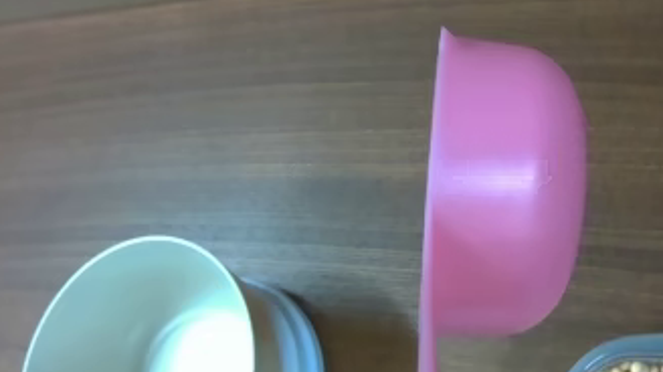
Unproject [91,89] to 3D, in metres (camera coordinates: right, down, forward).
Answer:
(-0.219, -0.088, 0.662)

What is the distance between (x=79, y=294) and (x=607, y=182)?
344 millimetres

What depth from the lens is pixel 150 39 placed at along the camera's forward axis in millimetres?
651

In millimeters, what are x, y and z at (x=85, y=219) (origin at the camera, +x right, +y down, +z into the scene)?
(-208, 30, 605)

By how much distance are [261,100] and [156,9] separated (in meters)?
0.175

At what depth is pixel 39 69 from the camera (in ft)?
2.327

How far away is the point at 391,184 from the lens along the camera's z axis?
475 millimetres

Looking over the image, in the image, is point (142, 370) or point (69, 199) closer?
point (142, 370)

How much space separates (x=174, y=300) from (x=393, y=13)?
0.900ft

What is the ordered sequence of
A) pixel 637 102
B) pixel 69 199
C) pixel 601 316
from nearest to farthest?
pixel 601 316 < pixel 637 102 < pixel 69 199

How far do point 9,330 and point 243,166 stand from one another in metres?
0.252

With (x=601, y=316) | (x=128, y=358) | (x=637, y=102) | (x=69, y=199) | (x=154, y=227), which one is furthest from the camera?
(x=69, y=199)

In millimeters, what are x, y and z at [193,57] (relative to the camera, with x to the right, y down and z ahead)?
(-119, -113, 617)

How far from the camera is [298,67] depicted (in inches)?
21.85

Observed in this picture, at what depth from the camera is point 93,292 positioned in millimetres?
442

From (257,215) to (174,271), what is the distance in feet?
0.324

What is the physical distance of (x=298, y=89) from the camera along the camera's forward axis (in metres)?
0.547

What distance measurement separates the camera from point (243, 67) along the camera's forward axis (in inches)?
22.97

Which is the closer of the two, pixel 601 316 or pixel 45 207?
pixel 601 316

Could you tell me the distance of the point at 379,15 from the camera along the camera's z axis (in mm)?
537

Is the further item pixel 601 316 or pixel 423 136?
pixel 423 136

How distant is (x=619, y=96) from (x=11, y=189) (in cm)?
54.8

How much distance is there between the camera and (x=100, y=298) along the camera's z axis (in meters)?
0.445
